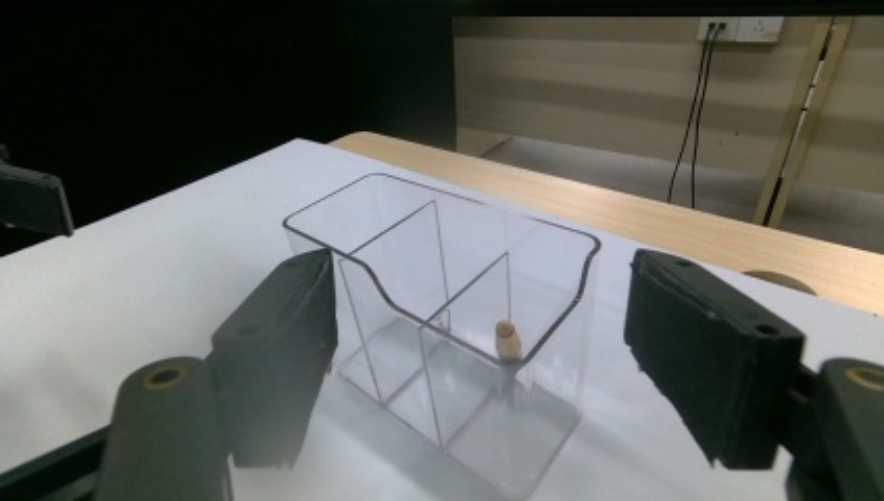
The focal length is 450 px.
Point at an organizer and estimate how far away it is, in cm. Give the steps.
Location: (453, 266)
Edge pixels: (402, 420), (467, 198)
Size in the image = √((467 - 402)² + (420 - 198)²) = 231 px
Real size ≈ 11.1 cm
Distance from the camera = focal length · real size / size in the image = 450 · 11.1 / 231 = 21.6 cm
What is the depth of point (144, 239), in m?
0.420
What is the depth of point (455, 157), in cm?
54.6
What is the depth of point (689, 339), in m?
0.077
